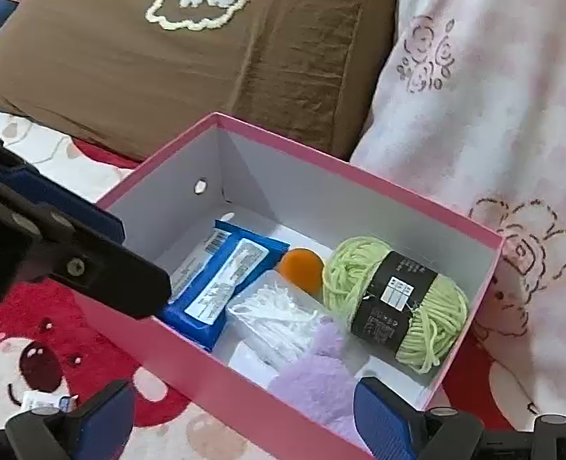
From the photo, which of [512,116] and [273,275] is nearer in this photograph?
[512,116]

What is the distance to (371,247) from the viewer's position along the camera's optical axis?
39.7cm

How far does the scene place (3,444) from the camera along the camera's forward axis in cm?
7.6

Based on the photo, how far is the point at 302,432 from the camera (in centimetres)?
27.7

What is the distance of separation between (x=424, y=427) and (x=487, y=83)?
1.055ft

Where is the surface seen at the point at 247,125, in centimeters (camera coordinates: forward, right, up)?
(44.4, -3.1, 9.3)

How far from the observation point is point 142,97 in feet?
1.74

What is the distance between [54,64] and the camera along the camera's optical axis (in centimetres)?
59.4

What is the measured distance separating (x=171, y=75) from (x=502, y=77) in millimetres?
330

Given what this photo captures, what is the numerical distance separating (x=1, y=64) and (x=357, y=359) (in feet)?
2.11

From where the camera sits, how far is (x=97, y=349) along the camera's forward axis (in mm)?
397

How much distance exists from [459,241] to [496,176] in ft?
0.19

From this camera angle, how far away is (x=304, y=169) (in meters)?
0.44

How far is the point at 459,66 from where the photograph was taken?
35.5cm

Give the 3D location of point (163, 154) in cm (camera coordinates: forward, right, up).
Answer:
(41.8, -10.1, 6.5)

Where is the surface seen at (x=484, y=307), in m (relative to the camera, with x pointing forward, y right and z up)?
(0.395, 0.169, -0.062)

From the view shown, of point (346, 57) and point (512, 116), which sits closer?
point (512, 116)

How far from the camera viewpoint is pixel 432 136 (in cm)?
39.1

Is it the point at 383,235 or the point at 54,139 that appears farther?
the point at 54,139

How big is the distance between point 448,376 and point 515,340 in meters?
0.06

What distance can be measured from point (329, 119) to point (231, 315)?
7.92 inches

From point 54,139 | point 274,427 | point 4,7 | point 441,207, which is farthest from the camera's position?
point 4,7

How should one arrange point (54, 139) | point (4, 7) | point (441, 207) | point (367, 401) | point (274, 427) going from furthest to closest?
point (4, 7) → point (54, 139) → point (441, 207) → point (274, 427) → point (367, 401)
